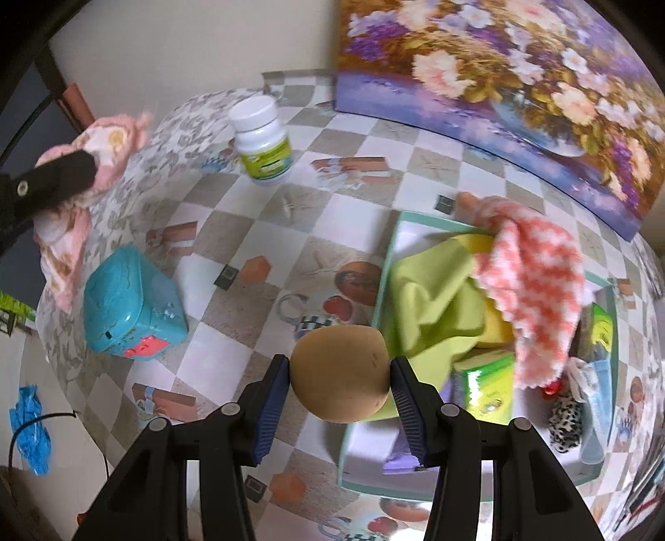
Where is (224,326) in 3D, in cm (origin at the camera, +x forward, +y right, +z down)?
(22.0, -10.5, 3.1)

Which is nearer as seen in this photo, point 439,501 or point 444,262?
point 439,501

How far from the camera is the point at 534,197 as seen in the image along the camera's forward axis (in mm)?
253

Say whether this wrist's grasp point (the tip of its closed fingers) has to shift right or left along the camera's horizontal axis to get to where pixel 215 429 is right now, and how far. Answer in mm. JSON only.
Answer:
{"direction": "left", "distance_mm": 39}

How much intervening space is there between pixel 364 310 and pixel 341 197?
0.130m

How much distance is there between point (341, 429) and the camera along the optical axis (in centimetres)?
18.3

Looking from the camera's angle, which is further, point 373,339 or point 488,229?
point 488,229

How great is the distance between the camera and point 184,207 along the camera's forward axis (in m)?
0.283

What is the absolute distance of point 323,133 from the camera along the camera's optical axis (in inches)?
12.33

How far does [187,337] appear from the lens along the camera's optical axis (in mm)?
218

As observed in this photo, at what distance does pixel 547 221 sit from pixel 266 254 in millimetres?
256

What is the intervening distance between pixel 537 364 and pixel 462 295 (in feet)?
0.275

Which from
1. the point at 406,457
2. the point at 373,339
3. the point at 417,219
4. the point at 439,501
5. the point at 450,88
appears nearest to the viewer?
the point at 439,501

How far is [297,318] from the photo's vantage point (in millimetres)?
219

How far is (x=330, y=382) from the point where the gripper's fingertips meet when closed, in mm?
24

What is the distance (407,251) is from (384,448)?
17.3cm

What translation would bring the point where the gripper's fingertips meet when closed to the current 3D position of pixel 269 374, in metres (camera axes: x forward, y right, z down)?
(-0.029, -0.029, -0.003)

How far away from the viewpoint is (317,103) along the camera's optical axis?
354 millimetres

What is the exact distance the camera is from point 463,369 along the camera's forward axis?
152mm

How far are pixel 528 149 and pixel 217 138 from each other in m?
0.489

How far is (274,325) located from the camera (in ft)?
0.715

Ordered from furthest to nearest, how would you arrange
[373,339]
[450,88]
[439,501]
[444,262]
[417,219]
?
[450,88]
[417,219]
[444,262]
[373,339]
[439,501]

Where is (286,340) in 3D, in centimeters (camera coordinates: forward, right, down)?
(21.3, -4.2, 4.0)

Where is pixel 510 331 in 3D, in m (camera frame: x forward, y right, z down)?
(0.159, 0.131, 0.029)

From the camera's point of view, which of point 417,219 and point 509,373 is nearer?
point 509,373

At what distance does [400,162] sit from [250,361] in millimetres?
278

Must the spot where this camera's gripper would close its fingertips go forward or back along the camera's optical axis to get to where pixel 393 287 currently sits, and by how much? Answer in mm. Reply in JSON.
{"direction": "forward", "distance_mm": 62}
